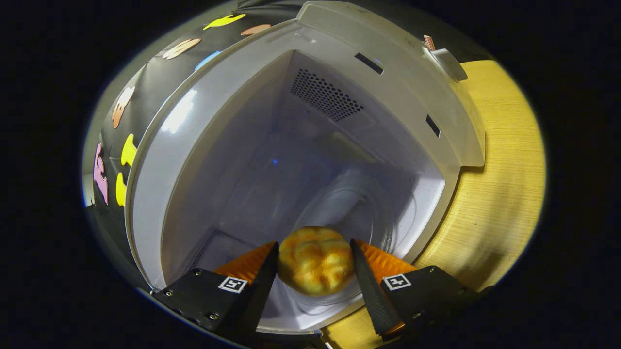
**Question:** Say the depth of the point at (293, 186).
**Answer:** approx. 27 centimetres

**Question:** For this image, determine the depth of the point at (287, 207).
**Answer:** approx. 28 centimetres

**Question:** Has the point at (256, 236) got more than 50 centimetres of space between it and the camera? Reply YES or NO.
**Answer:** NO

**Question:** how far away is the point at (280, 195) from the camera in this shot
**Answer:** approx. 27 centimetres

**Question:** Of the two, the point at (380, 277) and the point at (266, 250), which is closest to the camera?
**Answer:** the point at (380, 277)

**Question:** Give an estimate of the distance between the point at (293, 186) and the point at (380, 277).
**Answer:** approx. 23 centimetres

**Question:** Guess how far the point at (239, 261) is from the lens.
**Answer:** approx. 9 centimetres

